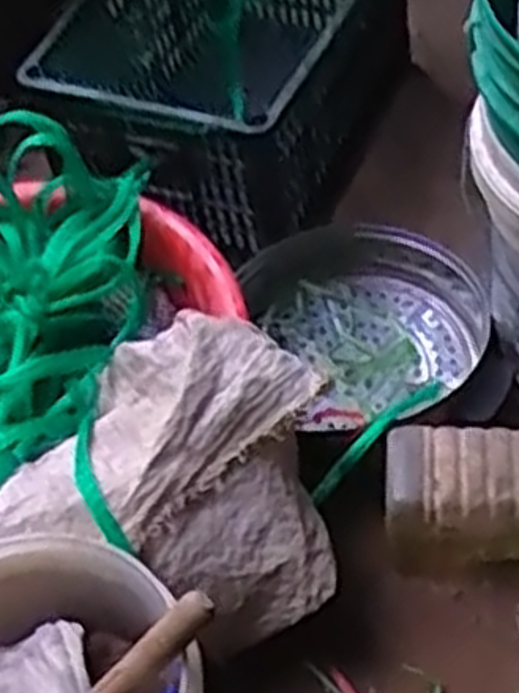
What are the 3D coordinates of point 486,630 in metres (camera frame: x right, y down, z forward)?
(0.205, 0.256, 1.000)

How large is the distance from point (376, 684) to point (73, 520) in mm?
313

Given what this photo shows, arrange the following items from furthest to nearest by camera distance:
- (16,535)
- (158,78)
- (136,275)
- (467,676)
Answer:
(158,78) > (136,275) > (467,676) > (16,535)

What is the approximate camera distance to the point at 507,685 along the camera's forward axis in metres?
0.970

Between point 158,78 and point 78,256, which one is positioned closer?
point 78,256

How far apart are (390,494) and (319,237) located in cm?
35.4

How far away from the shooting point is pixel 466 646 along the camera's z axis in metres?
0.996

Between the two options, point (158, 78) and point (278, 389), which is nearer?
point (278, 389)

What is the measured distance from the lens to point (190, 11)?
1.501m

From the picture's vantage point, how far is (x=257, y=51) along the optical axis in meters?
1.345

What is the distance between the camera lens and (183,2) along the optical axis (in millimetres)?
1479

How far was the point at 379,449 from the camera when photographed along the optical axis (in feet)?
3.452

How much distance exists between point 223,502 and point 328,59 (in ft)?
1.758

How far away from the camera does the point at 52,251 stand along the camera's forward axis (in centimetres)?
108.4

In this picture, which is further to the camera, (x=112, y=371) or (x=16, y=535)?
(x=112, y=371)

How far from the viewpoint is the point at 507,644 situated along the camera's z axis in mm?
991

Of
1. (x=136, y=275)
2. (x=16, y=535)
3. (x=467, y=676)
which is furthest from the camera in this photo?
(x=136, y=275)

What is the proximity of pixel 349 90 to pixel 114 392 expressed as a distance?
53.1cm

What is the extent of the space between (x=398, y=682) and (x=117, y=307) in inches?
17.74

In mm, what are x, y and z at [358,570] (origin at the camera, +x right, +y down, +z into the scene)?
(91, 206, 1031)

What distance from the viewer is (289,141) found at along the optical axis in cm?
122.4

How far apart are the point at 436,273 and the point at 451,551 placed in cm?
40.9

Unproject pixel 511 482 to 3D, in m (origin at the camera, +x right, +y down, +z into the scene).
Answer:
(0.222, 0.119, 0.979)
